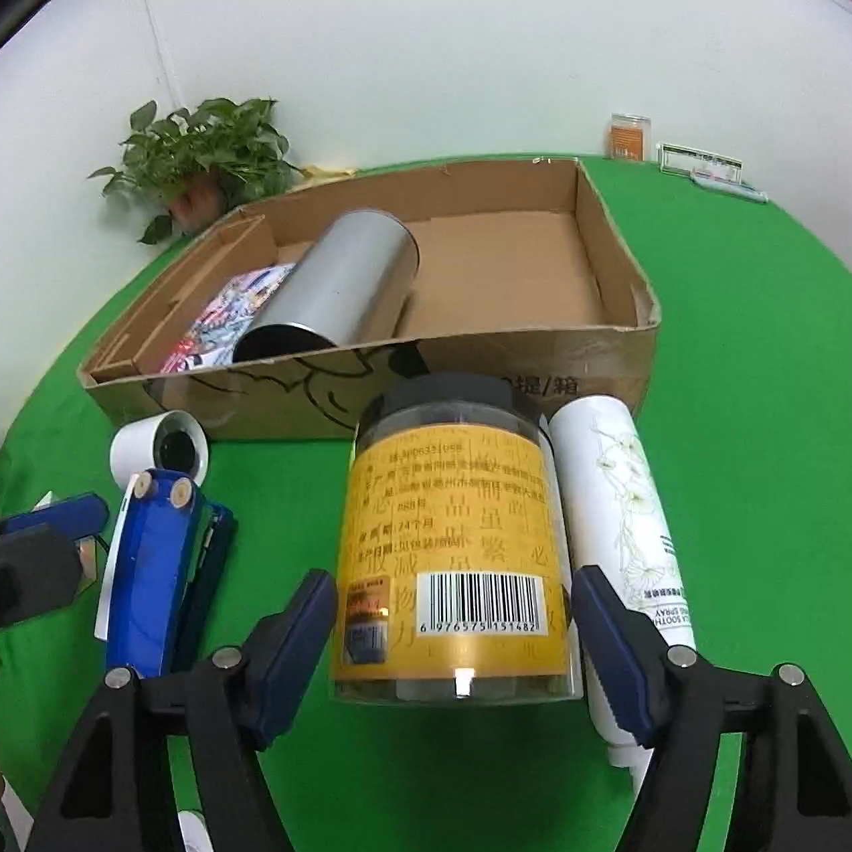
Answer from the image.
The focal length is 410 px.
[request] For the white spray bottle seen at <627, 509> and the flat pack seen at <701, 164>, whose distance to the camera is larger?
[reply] That's the flat pack.
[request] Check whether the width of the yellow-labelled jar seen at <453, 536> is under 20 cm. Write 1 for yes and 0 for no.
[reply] 1
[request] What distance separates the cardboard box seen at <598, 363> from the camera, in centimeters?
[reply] Somewhere near 18.7 cm.
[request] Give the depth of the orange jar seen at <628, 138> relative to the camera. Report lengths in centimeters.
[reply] The depth is 55.3 cm.
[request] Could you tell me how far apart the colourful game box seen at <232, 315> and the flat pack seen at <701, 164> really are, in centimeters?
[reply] Approximately 82.8 cm.
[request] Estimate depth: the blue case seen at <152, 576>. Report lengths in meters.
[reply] About 0.163 m from the camera.
